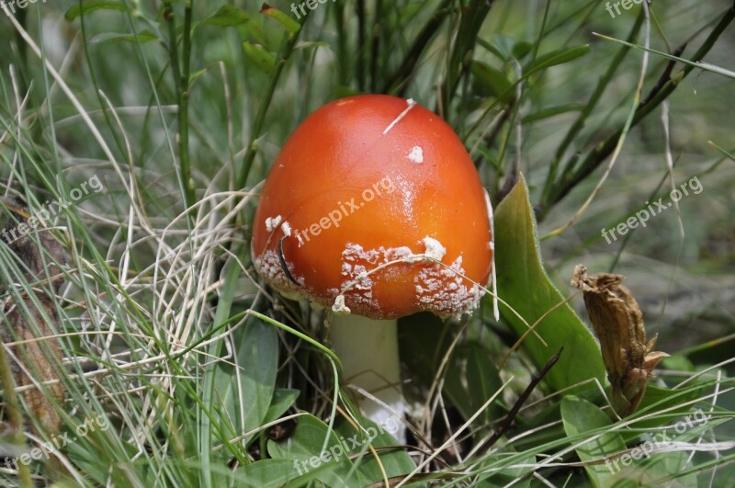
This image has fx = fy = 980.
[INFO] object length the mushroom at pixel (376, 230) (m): 0.09
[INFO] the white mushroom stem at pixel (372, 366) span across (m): 0.02
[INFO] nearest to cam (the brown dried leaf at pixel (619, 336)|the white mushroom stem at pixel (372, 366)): brown dried leaf
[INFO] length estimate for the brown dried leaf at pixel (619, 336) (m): 0.04
